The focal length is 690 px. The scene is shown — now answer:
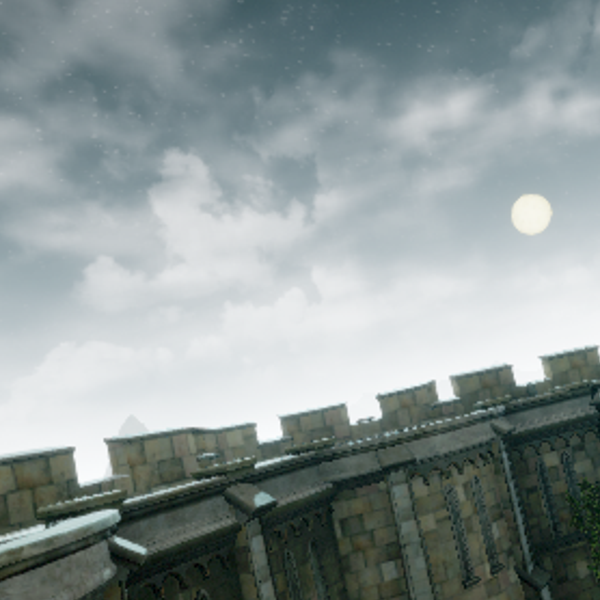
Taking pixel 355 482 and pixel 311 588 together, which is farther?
pixel 355 482

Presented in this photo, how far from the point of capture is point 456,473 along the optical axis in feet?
58.0

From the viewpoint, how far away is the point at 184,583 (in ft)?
42.1

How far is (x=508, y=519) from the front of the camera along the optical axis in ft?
60.7

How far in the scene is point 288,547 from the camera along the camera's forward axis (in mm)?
15438

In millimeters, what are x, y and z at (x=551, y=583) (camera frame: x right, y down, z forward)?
(7706, 8733, 19561)

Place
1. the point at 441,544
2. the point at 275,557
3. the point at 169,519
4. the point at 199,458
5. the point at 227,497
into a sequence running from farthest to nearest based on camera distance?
the point at 199,458, the point at 441,544, the point at 275,557, the point at 227,497, the point at 169,519

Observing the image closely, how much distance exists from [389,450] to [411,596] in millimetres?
3595

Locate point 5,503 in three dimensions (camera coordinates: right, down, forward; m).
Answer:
(-5.59, 4.09, 14.73)

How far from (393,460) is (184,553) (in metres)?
5.80

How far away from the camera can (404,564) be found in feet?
53.7

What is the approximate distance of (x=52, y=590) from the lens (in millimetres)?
8206

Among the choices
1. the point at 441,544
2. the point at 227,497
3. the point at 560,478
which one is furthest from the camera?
the point at 560,478

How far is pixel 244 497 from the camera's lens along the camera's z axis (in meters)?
14.0

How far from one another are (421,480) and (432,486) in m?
0.35

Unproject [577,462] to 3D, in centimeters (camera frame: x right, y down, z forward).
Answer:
(896, 528, 2071)

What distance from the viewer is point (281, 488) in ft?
51.4

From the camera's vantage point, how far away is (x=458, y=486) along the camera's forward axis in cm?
1760

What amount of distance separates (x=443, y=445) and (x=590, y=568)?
7.40 meters

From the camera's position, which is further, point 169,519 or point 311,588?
point 311,588

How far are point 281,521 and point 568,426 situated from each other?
1045 centimetres

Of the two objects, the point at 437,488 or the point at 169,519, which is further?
the point at 437,488

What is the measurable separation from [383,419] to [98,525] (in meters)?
17.8
